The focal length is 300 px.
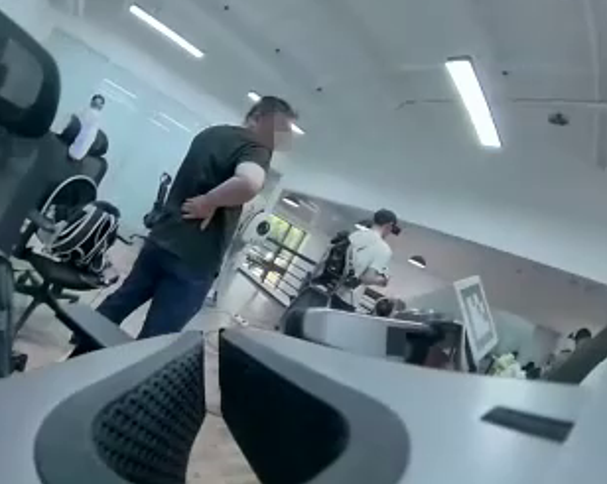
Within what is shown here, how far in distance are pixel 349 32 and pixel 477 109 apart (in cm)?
184.1

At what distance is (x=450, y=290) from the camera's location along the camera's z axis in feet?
0.823

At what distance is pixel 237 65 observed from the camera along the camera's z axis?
4443 mm

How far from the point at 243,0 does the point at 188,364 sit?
4501mm

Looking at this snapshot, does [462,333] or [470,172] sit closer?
[462,333]

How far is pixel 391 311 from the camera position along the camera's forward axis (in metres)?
0.294

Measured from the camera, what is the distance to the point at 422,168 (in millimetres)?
4675

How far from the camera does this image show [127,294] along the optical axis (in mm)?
1179

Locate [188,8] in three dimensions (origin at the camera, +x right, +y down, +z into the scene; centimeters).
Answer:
(-154.7, -356.2, 342.2)

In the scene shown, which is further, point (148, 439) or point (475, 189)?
point (475, 189)

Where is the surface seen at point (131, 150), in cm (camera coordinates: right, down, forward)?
(-267.9, -142.3, 398.8)

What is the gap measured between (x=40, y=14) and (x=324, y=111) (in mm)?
5185

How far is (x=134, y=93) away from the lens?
12.644ft

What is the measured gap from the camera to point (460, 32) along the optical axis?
259.7 cm

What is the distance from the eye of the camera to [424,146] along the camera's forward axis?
4639 millimetres

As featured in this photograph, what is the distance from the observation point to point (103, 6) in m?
3.029

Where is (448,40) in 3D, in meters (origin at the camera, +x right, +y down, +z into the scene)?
(1.677, -2.014, 2.765)

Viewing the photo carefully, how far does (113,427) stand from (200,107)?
5448 mm

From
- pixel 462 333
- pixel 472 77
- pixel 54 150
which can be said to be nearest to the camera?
pixel 462 333

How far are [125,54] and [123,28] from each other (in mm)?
458

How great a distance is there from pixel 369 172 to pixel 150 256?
14.817 ft

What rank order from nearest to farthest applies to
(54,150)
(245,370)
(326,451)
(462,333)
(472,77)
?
(326,451) < (245,370) < (462,333) < (54,150) < (472,77)

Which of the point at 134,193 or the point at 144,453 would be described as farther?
the point at 134,193
